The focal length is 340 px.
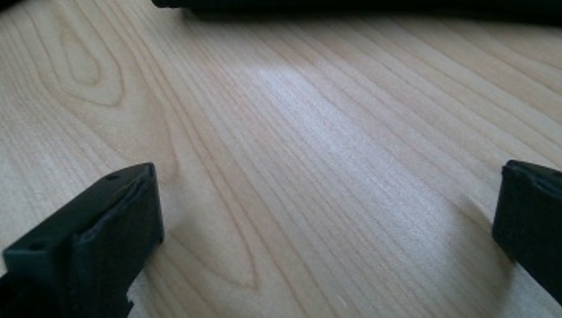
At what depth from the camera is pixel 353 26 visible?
13.0 cm

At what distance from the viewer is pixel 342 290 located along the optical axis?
0.090 meters

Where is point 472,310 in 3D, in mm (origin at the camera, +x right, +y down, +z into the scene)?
(49, 39, 87)

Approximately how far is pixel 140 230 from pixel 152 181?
1.2 centimetres

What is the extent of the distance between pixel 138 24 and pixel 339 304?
0.400ft

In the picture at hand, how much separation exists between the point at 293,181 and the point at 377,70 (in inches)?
2.04

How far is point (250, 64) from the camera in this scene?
0.123 m

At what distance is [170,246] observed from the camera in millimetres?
96

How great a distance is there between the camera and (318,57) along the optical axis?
124mm

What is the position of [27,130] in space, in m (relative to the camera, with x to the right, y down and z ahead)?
(-0.082, -0.009, 0.114)

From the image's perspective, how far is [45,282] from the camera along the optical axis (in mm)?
52

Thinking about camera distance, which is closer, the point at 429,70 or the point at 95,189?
the point at 95,189

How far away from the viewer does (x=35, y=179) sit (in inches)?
4.19

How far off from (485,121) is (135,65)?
4.83 inches

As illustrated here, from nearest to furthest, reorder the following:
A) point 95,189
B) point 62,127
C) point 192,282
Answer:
point 95,189
point 192,282
point 62,127

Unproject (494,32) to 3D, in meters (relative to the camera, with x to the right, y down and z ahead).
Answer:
(0.082, -0.049, 0.127)

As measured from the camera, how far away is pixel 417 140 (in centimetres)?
10.8

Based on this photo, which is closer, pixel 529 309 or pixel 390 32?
pixel 529 309

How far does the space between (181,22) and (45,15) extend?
54 millimetres

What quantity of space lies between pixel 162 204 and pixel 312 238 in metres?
0.045

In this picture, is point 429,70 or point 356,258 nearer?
point 356,258

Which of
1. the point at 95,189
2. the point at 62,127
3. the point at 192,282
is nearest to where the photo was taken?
the point at 95,189

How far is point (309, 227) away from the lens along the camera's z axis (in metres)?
0.097
